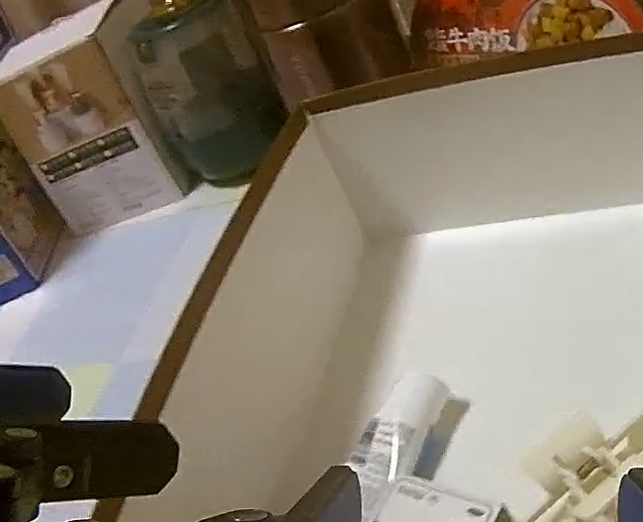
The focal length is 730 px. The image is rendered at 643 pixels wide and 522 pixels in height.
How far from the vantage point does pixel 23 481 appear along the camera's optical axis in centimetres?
14.8

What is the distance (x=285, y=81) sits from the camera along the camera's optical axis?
1.854 ft

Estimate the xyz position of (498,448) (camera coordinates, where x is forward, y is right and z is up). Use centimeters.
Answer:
(34.8, 8.5, -9.2)

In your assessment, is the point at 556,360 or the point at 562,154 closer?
the point at 556,360

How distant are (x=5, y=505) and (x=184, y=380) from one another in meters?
0.187

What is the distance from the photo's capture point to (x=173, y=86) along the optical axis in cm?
61.3

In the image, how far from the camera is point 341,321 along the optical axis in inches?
18.14

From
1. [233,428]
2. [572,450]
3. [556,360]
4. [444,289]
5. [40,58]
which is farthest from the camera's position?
[40,58]

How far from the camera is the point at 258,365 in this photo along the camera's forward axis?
0.373 m

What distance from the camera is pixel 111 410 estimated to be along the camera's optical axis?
50.6 centimetres

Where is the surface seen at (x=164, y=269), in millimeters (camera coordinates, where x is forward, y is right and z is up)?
(612, -131, -6)

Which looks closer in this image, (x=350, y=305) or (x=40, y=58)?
(x=350, y=305)

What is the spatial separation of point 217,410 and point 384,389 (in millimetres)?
111

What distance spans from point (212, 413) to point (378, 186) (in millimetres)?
205

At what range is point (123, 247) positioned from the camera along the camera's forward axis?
0.674 meters

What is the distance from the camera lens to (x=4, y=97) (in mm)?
631

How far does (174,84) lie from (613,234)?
380 millimetres

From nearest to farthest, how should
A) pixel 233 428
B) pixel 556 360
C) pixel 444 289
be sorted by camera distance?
pixel 233 428 → pixel 556 360 → pixel 444 289

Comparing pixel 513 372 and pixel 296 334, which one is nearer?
pixel 513 372

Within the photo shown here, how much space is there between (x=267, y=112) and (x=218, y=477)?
0.383 meters

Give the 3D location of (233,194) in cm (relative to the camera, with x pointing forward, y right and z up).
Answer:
(65.5, -7.9, 5.8)

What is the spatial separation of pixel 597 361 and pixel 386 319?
0.447ft

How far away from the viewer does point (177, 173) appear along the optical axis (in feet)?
2.253
